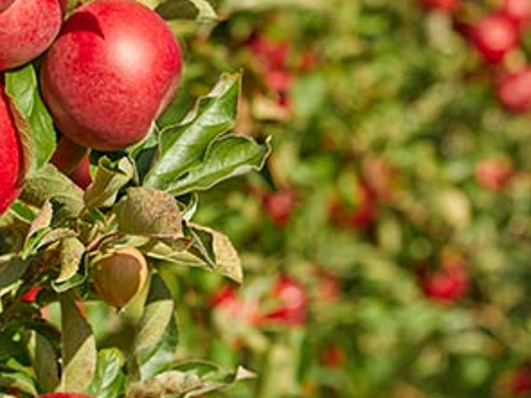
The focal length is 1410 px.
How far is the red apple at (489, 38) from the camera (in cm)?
321.1
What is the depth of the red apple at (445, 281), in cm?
308.8
